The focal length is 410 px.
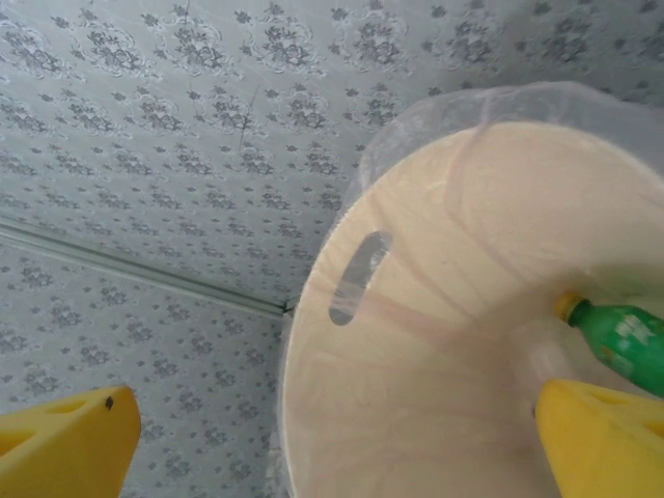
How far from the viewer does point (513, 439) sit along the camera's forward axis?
1.332 ft

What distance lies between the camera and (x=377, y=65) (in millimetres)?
401

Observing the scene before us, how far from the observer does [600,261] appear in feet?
1.109

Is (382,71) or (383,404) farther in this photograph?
(382,71)

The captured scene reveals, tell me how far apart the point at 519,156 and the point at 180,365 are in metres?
0.780

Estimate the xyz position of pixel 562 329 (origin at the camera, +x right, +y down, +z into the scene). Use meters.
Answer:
(0.236, 0.082, 0.413)

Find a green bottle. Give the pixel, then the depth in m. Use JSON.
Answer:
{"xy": [627, 340], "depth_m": 0.333}

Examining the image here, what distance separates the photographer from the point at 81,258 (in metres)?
0.770

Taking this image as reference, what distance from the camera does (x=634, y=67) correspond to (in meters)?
0.388

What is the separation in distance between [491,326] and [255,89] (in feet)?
1.161

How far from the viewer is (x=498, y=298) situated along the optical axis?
402mm

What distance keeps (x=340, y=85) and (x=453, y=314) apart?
0.263 metres

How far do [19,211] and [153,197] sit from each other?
260mm

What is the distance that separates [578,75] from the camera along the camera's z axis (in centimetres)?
39.9

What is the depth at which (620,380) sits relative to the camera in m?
0.371

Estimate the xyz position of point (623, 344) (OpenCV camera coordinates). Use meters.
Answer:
(0.242, 0.080, 0.335)

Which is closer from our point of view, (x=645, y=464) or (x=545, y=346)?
(x=645, y=464)

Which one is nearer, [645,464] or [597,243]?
[645,464]
